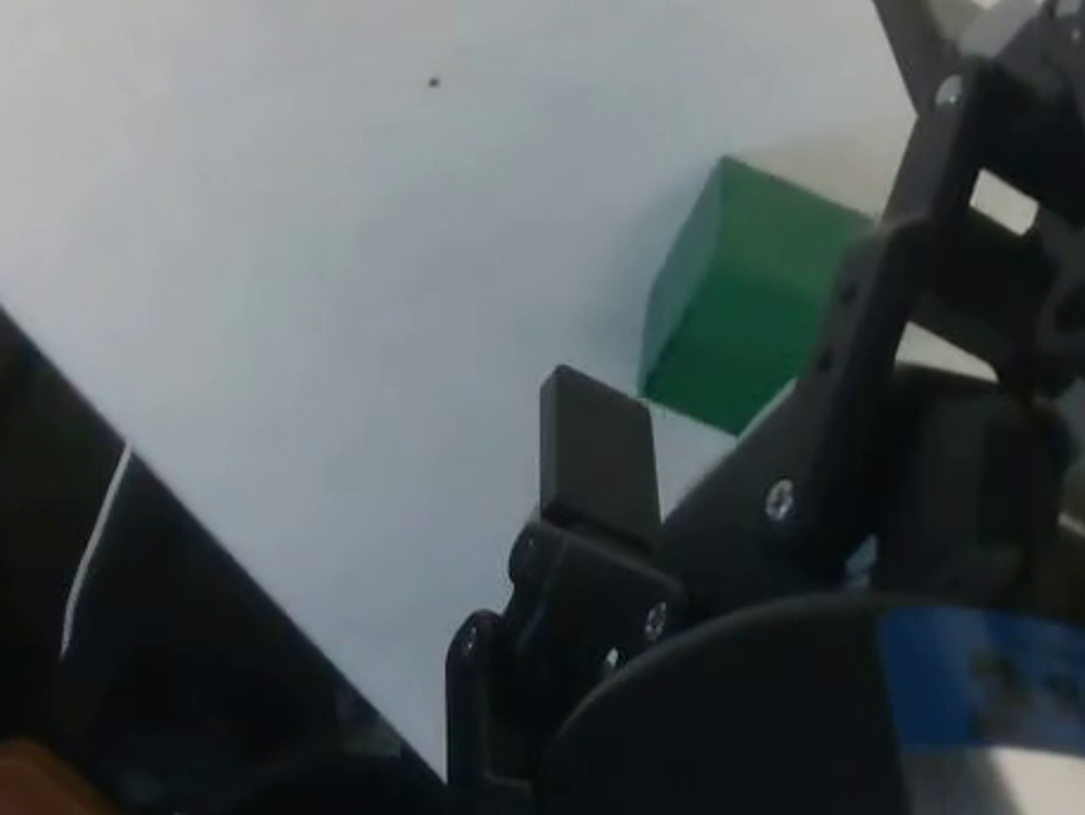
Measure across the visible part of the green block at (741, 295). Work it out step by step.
Real size: about 6.7 cm
Opposite edges: (689, 415), (792, 183)
Apparent size = sqrt((792 - 689)^2 + (415 - 183)^2) = 254 px
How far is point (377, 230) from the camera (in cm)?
40.9
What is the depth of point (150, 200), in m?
0.415
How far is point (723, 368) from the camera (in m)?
0.358
